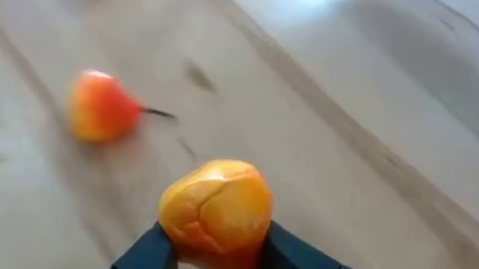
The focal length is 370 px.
- the small orange-yellow fruit at [216, 220] aperture needed: 1.1 in.
- the small orange-yellow fruit at [216, 220] depth from viewpoint: 3.5 in.
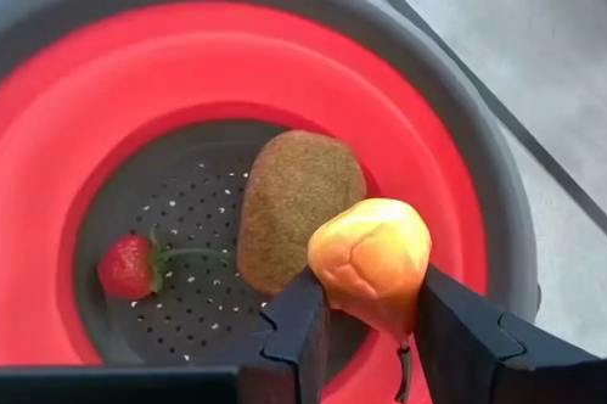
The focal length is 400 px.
- the strawberry at [127, 267] depth from viewpoint: 6.3 in.
